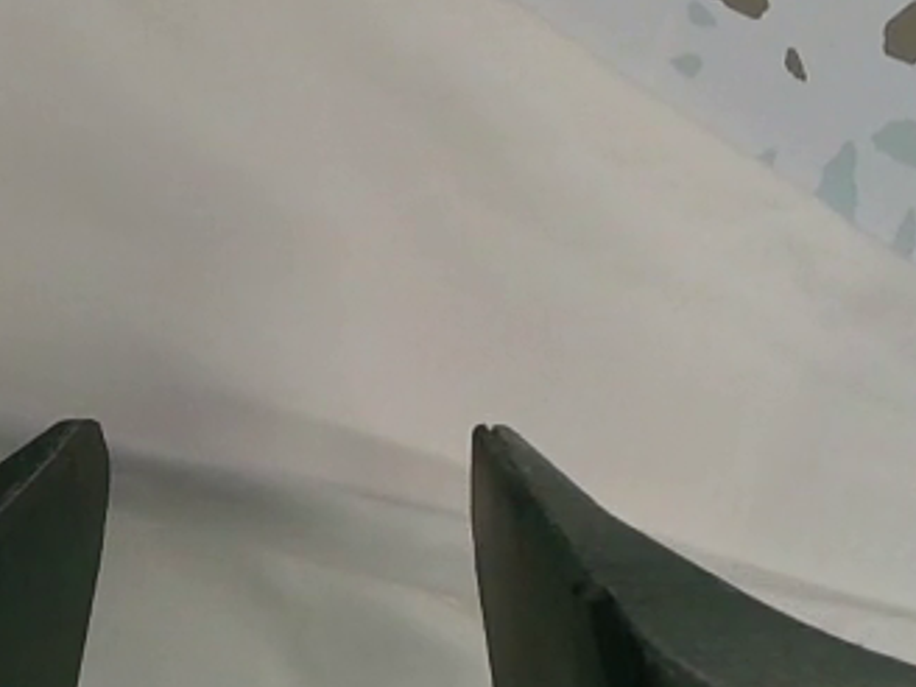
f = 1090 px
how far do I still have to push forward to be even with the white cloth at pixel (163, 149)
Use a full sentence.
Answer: The white cloth lies ahead of the gripper tips, along the gripper axis, by 0.067m.
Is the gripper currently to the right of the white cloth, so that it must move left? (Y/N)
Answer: Y
